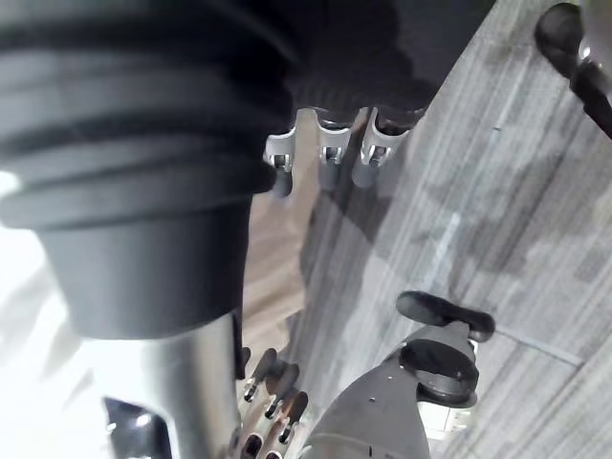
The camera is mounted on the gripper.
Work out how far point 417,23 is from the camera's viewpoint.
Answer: I'd say 7.7 cm.
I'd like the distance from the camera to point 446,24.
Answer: It's roughly 7.8 cm from the lens.
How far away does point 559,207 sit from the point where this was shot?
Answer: Point 559,207 sits about 47.7 cm away.
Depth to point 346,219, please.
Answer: Its depth is about 66.4 cm.
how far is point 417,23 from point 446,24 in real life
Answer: About 0.8 cm.
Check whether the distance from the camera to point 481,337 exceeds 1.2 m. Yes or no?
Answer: No.
